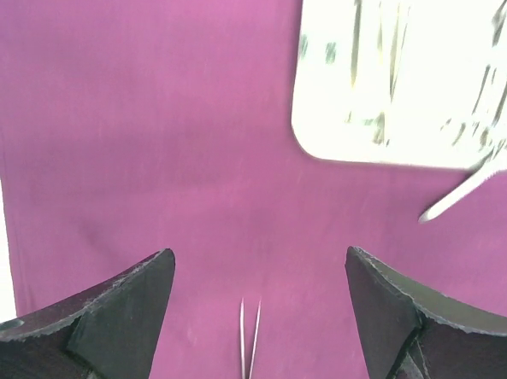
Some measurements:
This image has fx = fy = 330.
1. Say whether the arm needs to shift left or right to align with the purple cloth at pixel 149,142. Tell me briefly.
left
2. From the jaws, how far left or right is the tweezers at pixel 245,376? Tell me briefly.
It's 2.3 cm to the left.
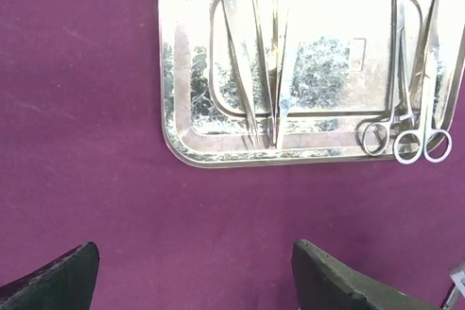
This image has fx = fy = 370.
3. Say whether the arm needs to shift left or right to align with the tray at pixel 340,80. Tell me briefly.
right
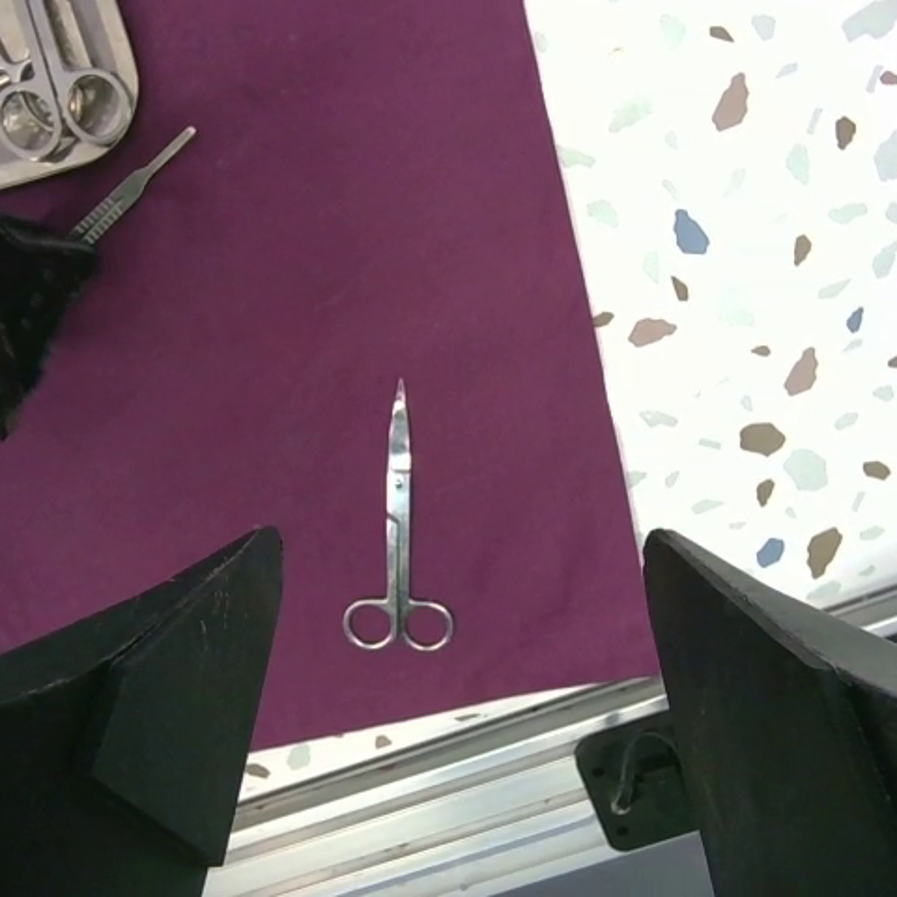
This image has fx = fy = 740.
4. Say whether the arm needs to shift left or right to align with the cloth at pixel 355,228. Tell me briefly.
left
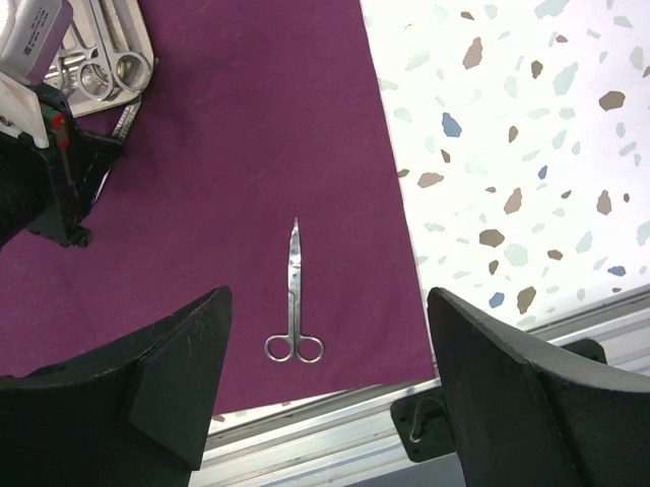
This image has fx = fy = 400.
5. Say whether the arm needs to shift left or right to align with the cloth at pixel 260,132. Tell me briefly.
left
